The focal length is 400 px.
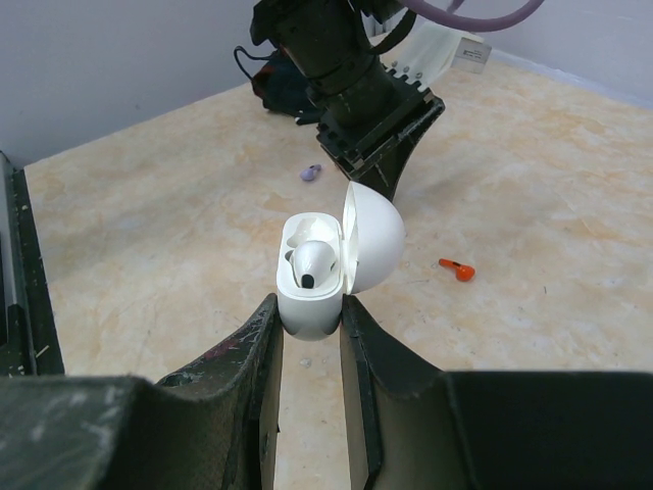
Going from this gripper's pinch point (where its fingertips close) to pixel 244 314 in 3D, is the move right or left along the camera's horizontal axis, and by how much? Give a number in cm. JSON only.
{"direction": "left", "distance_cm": 6.7}

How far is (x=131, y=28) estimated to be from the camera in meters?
0.611

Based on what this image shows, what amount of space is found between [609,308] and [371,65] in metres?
0.265

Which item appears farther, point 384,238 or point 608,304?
point 608,304

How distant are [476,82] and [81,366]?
24.37 inches

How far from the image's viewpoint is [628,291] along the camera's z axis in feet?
1.051

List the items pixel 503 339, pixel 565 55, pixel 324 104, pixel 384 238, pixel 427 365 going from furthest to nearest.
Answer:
pixel 565 55 > pixel 324 104 > pixel 503 339 > pixel 384 238 > pixel 427 365

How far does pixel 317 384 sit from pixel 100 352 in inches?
7.43

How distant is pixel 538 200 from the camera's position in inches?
15.99

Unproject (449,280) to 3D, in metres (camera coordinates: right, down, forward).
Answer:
(0.107, 0.028, 0.347)

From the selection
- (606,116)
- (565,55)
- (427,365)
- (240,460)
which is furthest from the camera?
(565,55)

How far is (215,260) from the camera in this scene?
39.5cm

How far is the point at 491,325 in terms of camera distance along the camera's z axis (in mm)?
313

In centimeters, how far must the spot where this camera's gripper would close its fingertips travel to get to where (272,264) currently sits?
23.8

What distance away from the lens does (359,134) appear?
329 mm

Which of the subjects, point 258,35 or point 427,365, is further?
point 258,35

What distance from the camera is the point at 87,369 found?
1.064 ft

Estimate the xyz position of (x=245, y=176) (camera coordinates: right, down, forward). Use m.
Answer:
(-0.100, -0.089, 0.492)

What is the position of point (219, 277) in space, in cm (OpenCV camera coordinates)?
(-10.1, 2.7, 37.9)

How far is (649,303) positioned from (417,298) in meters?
0.179

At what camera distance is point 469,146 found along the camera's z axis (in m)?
0.485

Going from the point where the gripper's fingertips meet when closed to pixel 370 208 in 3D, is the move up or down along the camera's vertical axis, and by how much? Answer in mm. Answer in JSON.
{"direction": "up", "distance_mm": 32}

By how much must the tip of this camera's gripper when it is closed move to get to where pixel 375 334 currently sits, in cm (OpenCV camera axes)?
(1.7, 0.2, -4.5)

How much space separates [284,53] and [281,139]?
0.577 feet

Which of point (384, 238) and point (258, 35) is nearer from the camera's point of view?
point (384, 238)

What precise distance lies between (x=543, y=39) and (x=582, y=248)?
40.2 centimetres

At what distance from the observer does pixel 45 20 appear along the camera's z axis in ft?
1.812
